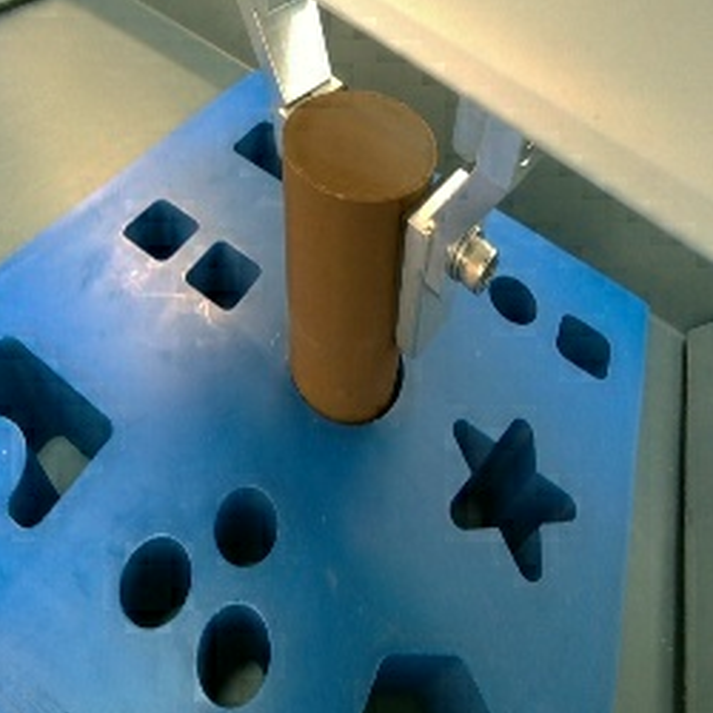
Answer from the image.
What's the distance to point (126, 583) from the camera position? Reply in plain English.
In camera coordinates, point (126, 583) has a depth of 11.9 cm.
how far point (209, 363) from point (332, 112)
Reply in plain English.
Point (209, 363) and point (332, 112) sit about 7.7 cm from each other.
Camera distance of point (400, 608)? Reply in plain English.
Point (400, 608) lies at roughly 12.8 cm from the camera.
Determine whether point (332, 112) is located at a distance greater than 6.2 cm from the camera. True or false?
true
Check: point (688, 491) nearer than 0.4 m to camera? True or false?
true
